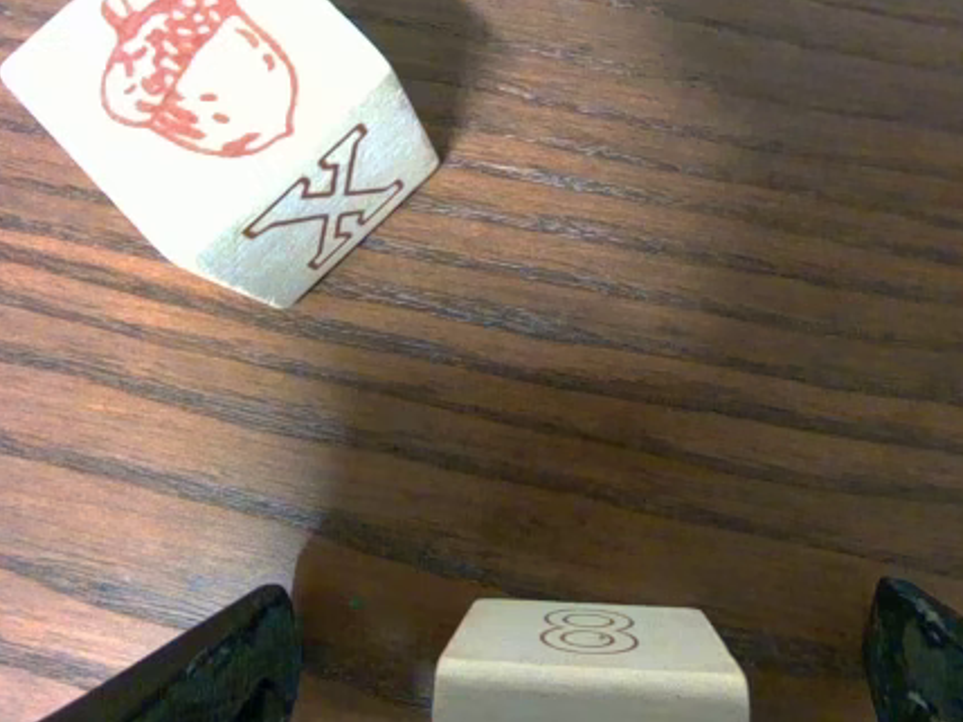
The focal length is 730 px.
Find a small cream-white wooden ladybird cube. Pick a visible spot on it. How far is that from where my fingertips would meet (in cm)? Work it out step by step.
Where the fingertips would meet: pixel (565, 649), depth ~ 9.5 cm
Small cream-white wooden ladybird cube: pixel (590, 691), depth ~ 6.8 cm
Ahead = object depth - fingertip depth = 6.8 - 9.5 = -2.7 cm
Right of the fingertips ~ 0.2 cm
Down from the fingertips ~ -0.6 cm
Straight-line distance = sqrt(ahead**2 + right**2 + down**2) = sqrt((-2.7)**2 + 0.2**2 + (-0.6)**2) = 2.8 cm
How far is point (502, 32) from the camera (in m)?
0.105
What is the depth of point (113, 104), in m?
0.074
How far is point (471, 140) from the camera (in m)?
0.104
